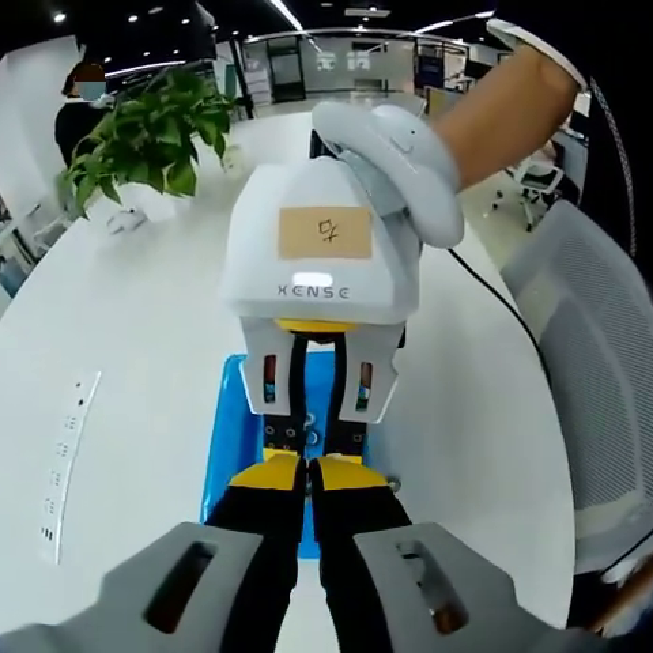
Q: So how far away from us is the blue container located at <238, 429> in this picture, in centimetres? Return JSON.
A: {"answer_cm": 24.7}
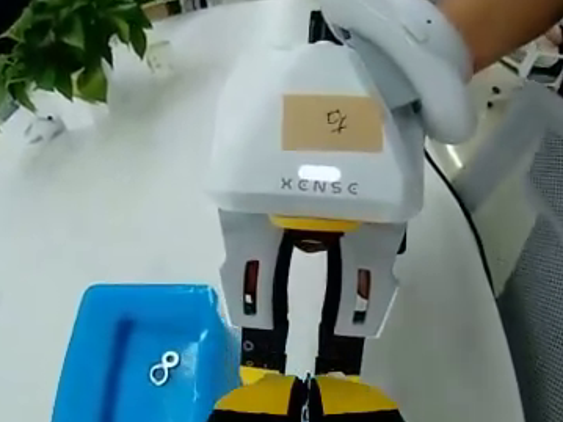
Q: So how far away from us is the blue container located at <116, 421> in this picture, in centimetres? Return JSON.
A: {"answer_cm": 20.1}
